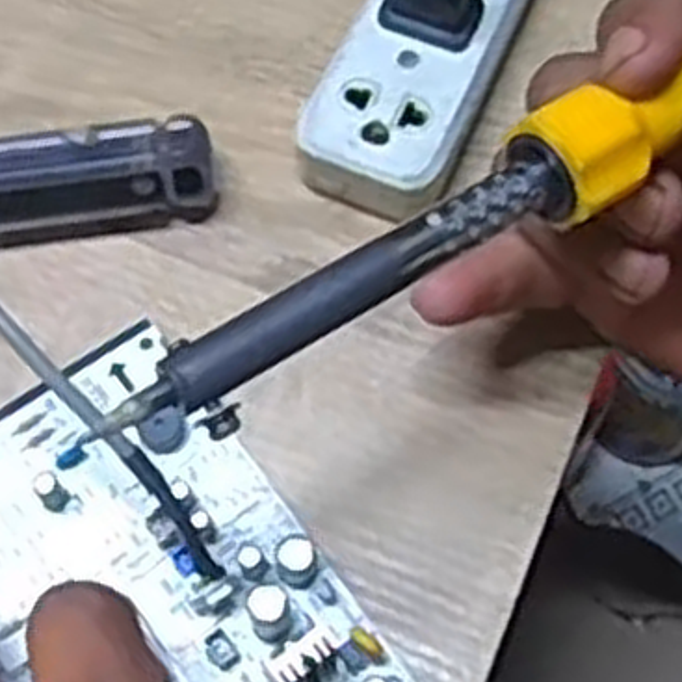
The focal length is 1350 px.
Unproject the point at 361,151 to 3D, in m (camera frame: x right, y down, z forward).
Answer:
(0.006, -0.052, 0.371)

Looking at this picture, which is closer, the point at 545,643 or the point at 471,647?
the point at 471,647

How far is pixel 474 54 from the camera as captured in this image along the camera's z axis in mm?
383

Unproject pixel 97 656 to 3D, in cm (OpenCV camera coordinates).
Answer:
(-4.8, 6.2, 27.3)

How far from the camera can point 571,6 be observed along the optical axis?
0.418 meters

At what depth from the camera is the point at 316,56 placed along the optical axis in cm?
41.3

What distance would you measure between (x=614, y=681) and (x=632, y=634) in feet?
0.068

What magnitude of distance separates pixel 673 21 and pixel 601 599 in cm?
27.8

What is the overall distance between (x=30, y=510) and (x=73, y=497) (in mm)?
11

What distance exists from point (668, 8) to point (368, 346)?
12.9 centimetres

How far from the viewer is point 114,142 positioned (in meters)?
0.372

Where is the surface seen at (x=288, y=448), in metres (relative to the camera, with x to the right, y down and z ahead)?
(-0.014, 0.028, 0.363)

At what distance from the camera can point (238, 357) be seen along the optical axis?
256mm

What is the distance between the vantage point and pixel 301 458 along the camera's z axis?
0.363 meters

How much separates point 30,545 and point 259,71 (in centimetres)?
15.8

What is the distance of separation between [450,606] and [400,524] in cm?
2.4

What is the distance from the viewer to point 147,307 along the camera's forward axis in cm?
37.8

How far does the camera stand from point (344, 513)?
14.10 inches

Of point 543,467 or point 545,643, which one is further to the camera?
point 545,643

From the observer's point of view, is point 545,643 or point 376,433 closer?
point 376,433

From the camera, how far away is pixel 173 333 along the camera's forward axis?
14.77 inches
